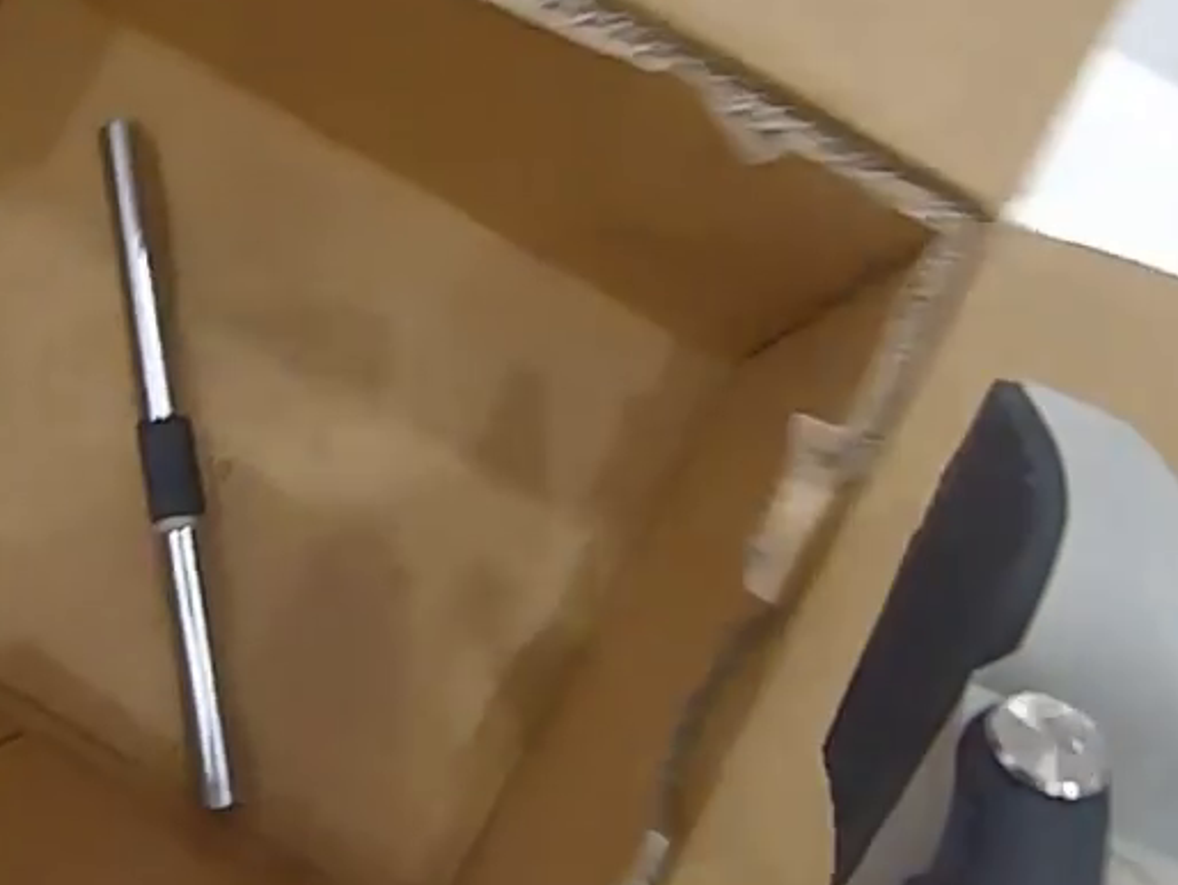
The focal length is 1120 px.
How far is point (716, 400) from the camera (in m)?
0.365
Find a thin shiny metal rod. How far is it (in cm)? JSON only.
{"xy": [166, 439], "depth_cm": 34.7}
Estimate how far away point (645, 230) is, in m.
0.311
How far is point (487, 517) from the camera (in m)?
0.361
